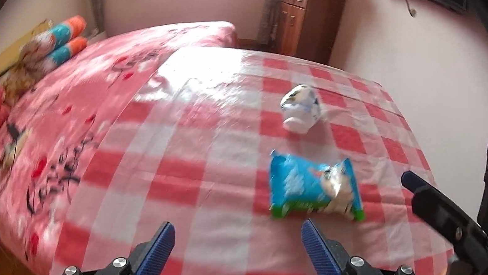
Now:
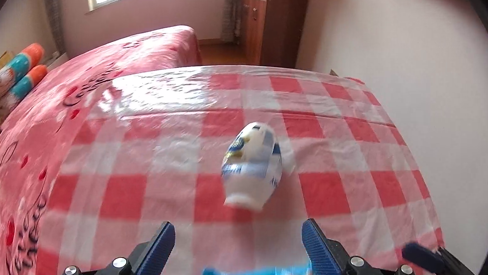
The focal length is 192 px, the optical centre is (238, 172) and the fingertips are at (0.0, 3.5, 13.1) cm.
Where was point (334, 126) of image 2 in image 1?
[355, 105]
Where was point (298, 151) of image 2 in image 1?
[330, 111]
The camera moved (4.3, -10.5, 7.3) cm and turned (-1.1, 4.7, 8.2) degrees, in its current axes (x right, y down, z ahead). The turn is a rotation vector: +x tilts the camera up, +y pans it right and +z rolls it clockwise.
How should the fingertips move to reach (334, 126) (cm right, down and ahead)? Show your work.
Match in image 1: (355, 105)
Lens distortion: too large to triangulate
Depth ≈ 26.5 cm
Right of the camera ≈ 14.9 cm
Down from the camera ≈ -7.1 cm
Offset = (right, down, depth) − fingertips = (14.9, -7.1, 26.5) − (0.0, 3.5, 13.1) = (14.9, -10.6, 13.4) cm
Would the fingertips close on that exact spot? no
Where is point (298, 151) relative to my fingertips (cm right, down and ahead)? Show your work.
Match in image 1: (330, 111)
Lens distortion: too large to triangulate
Depth ≈ 23.2 cm
Right of the camera ≈ 7.5 cm
Down from the camera ≈ -2.6 cm
Offset = (right, down, depth) − fingertips = (7.5, -2.6, 23.2) − (0.0, 3.5, 13.1) = (7.5, -6.1, 10.1) cm
Would the fingertips close on that exact spot? no
